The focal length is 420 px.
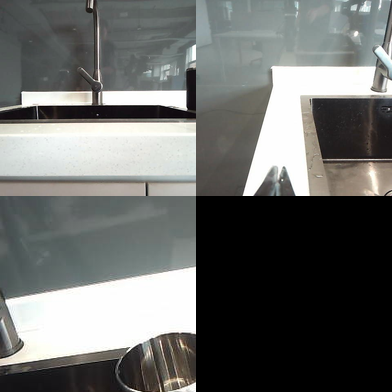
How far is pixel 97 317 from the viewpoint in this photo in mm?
690

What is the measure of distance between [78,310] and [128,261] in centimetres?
11.7

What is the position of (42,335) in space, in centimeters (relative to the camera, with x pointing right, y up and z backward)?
(-8.8, -6.6, -69.1)

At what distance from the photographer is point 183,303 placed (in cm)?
64.8

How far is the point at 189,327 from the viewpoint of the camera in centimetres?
58.3

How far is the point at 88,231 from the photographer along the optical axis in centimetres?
65.2

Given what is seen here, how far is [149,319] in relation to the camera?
2.090ft

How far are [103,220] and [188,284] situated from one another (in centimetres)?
16.5

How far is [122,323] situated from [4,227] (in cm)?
24.1

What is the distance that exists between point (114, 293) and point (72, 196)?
6.53 inches

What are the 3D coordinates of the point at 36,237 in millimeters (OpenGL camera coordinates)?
(-98, 90, -674)

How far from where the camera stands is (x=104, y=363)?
0.555m

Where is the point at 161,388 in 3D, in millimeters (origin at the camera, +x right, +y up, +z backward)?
(55, -82, -366)

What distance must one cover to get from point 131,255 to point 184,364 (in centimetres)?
31.9

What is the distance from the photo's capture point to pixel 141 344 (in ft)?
1.195

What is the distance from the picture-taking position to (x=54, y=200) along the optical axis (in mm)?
641

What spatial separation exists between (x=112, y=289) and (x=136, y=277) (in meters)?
0.044

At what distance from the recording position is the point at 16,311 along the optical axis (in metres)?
0.718
